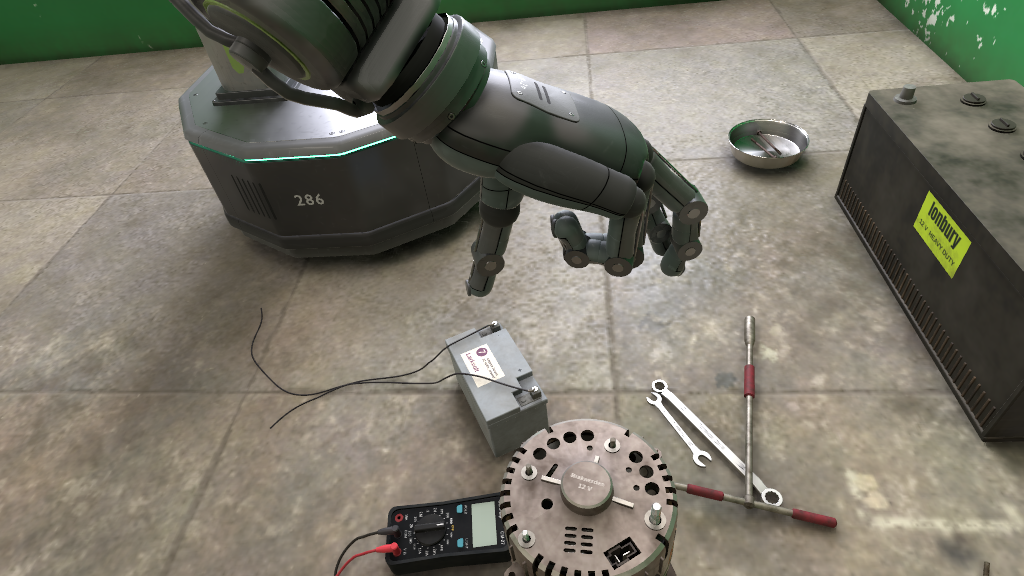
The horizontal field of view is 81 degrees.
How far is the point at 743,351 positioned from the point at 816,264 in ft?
0.77

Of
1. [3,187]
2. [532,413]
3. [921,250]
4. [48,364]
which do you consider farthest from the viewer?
[3,187]

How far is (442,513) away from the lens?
0.70 m

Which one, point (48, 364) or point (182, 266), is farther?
point (182, 266)

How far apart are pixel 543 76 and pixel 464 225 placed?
25.27 inches

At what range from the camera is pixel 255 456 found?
81.8 centimetres

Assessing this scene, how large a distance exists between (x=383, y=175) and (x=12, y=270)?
0.84 metres

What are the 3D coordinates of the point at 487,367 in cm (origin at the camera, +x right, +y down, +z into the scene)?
(-3.2, 10.3, 77.4)

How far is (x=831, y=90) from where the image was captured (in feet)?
4.49

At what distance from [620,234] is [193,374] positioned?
846 mm

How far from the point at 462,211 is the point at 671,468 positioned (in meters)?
0.59

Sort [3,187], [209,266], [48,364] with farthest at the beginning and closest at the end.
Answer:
1. [3,187]
2. [209,266]
3. [48,364]

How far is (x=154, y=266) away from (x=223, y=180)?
0.28 meters

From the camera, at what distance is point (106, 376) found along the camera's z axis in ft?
3.14

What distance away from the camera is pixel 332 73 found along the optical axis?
0.835 feet

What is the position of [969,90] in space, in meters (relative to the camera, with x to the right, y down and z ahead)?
(0.700, -0.302, 0.916)

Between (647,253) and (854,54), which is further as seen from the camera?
(854,54)

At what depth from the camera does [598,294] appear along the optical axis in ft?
3.19

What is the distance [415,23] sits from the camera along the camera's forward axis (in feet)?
0.89

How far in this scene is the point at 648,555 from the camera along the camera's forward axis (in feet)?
1.55

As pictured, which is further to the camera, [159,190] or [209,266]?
[159,190]

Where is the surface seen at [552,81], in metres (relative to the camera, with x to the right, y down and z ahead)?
(0.105, -0.536, 1.554)

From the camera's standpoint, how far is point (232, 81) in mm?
1016
